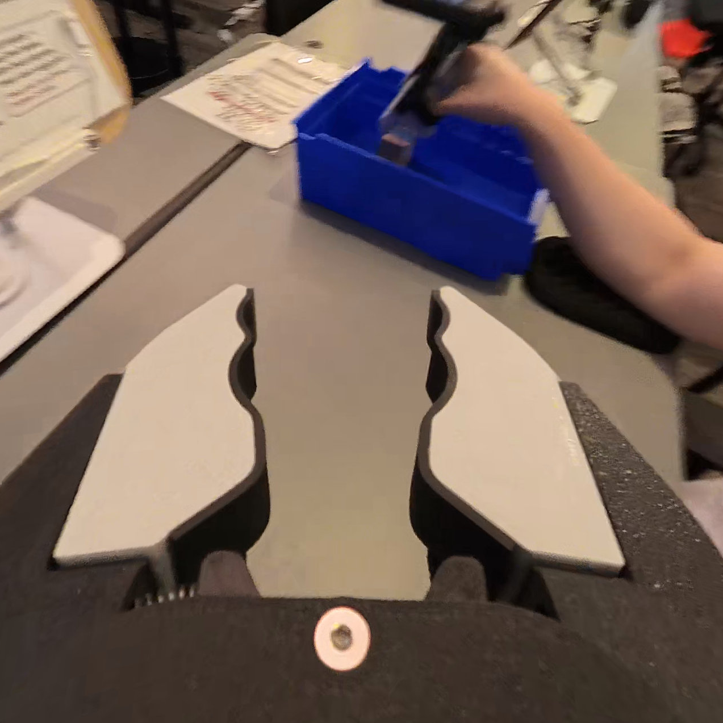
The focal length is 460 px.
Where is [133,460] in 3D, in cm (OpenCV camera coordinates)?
(-3.7, 1.5, 7.4)

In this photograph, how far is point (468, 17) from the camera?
40.4 cm

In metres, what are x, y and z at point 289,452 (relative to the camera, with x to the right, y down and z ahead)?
(-0.061, 0.073, 0.388)

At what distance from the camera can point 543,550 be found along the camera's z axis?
0.07 meters

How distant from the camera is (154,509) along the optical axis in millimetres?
67

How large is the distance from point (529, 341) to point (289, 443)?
280 mm

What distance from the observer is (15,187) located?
0.30 metres

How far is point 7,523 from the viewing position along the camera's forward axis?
6.5cm

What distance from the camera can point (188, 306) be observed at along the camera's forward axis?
444 mm

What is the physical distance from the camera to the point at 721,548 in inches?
16.38

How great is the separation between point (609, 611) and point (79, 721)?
2.32 inches

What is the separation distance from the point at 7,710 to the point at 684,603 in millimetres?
76

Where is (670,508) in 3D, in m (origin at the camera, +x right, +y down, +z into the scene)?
(0.046, 0.021, 0.073)

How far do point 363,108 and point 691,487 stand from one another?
0.61 metres

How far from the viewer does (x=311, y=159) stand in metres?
0.50

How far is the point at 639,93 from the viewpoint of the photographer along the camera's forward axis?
0.98 m
